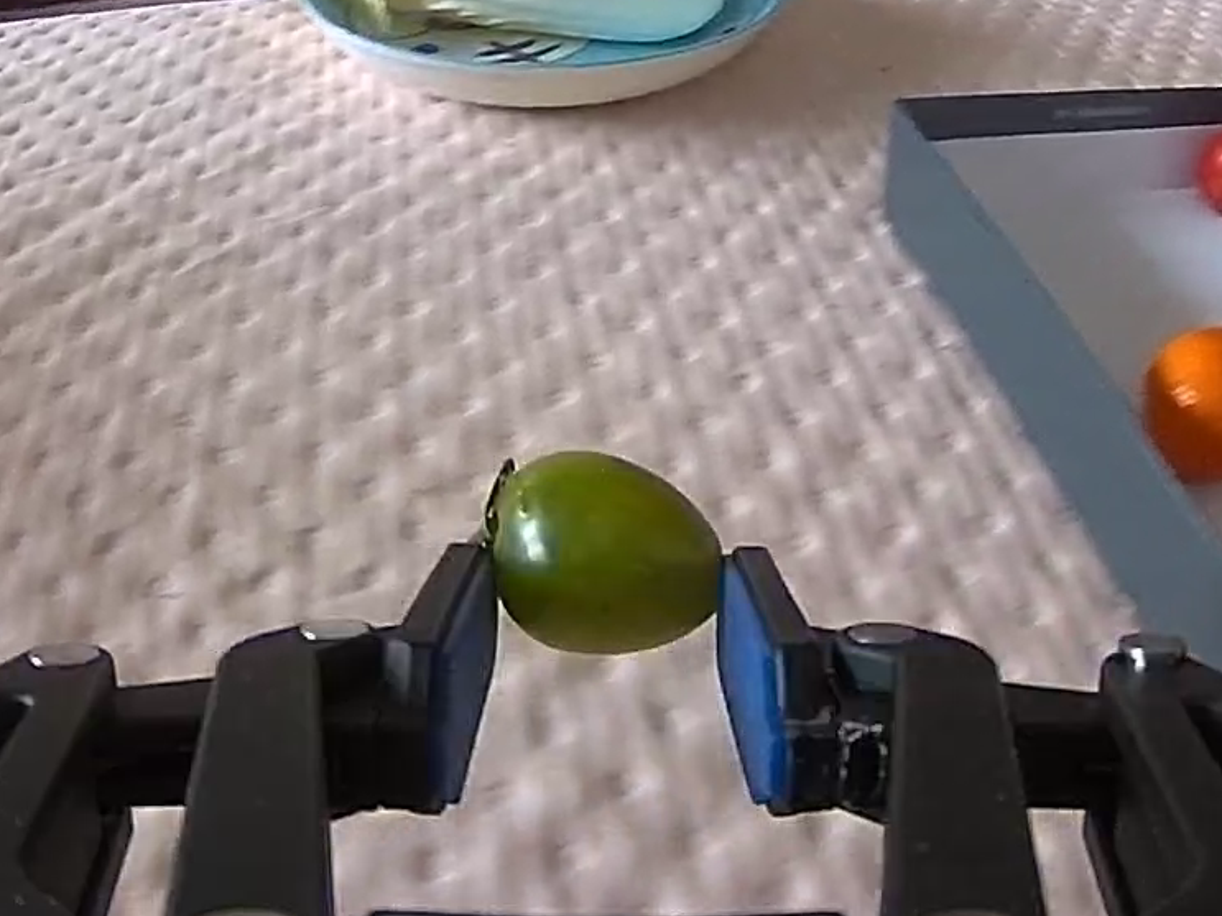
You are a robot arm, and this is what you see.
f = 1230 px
### If the camera rolled a full turn around its lens axis, which side of the image would the orange at (1209, 390) be on, left or right?
right

### Which side of the green fruit at (607, 561) would I tap, right or left as seen in the image, to move it closer to the orange at (1209, 390)?
left

